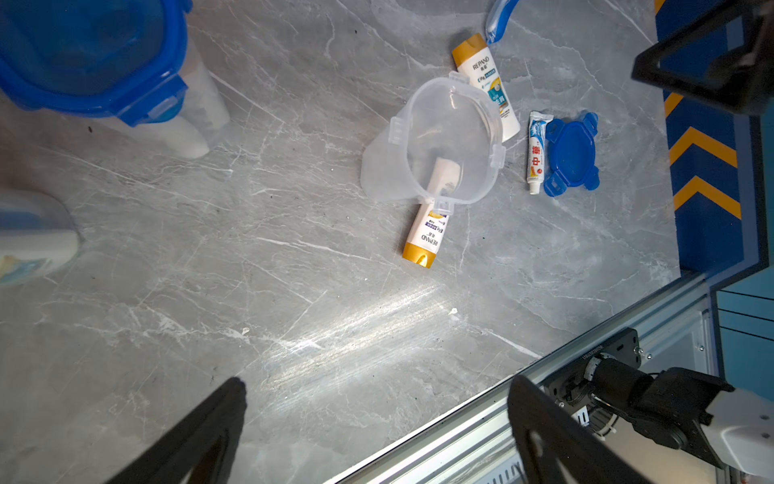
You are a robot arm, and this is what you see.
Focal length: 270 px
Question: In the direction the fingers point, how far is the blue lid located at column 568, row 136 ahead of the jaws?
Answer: 13 inches

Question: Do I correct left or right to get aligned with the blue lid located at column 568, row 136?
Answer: right

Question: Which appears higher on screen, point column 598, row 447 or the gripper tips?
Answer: the gripper tips

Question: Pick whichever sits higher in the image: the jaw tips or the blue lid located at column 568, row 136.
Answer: the blue lid located at column 568, row 136

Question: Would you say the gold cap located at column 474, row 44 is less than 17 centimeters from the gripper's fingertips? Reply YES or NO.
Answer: NO

